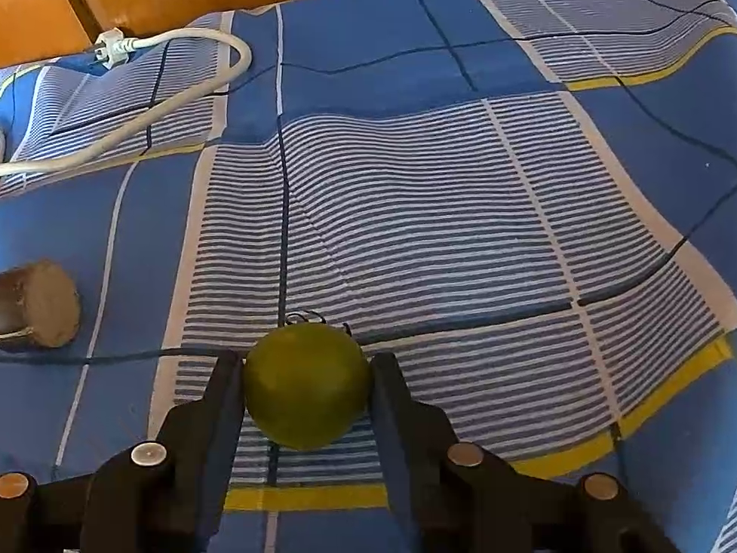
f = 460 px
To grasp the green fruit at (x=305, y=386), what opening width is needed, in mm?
~33 mm
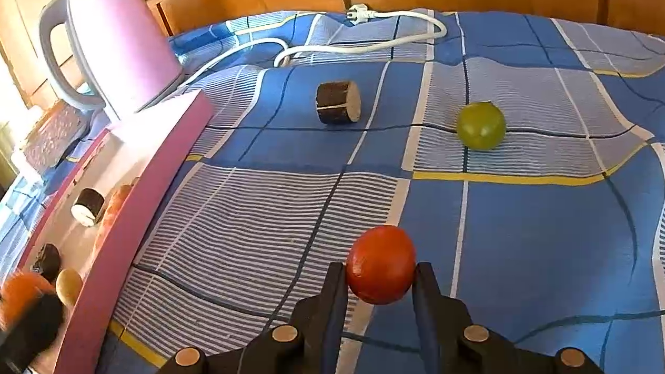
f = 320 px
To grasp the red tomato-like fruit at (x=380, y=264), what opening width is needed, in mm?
~25 mm
